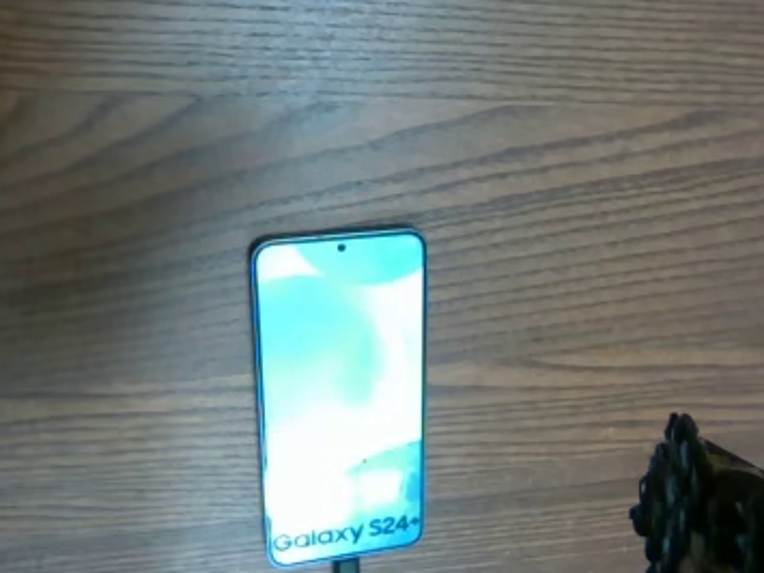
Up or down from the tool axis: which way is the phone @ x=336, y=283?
down
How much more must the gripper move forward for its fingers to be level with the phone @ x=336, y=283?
181 millimeters
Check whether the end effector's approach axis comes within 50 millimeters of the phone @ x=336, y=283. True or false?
false
